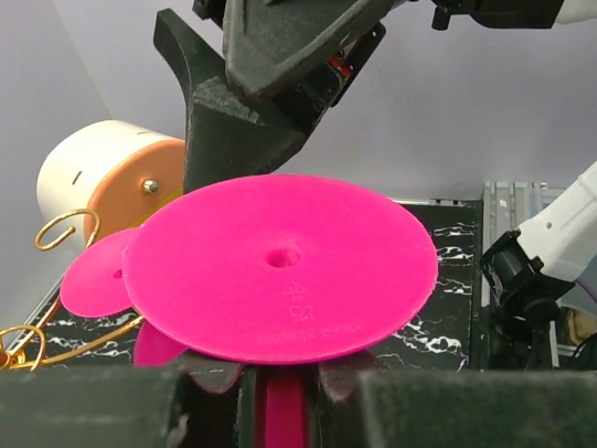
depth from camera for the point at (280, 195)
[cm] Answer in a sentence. The point at (280, 195) appears at a camera distance of 12.5 centimeters.
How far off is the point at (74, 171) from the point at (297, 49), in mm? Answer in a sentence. The vector from the point at (297, 49) to the point at (74, 171) has a length of 544 millimeters.
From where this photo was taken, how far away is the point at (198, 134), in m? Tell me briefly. The depth of the point at (198, 134) is 0.187 meters.
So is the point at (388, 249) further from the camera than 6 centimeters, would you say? yes
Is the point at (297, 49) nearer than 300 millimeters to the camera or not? yes
